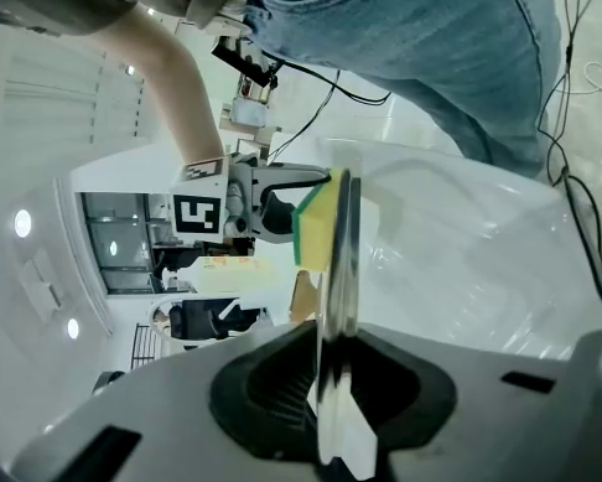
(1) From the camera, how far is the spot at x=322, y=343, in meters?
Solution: 0.093 meters
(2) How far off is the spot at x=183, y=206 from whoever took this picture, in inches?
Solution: 7.3 inches
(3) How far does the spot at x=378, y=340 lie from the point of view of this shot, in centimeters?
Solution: 7.7 centimeters
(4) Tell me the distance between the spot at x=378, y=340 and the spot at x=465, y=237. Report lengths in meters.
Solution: 0.140 meters
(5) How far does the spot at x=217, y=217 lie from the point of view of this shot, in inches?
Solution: 8.0 inches
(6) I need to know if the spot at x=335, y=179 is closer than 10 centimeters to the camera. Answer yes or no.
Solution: no
